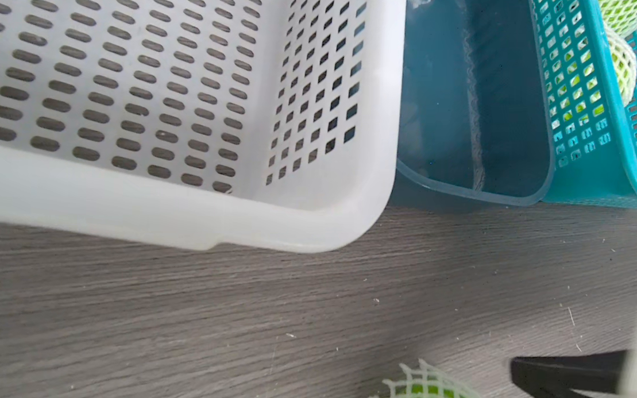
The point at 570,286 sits 32.6 cm from the camera.
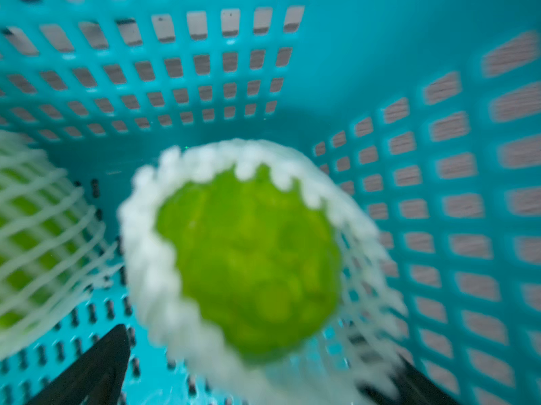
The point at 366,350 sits 8.9 cm from the camera.
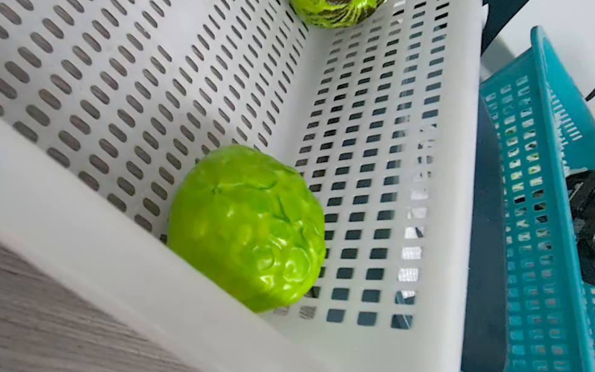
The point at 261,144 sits 27.2 cm from the camera.
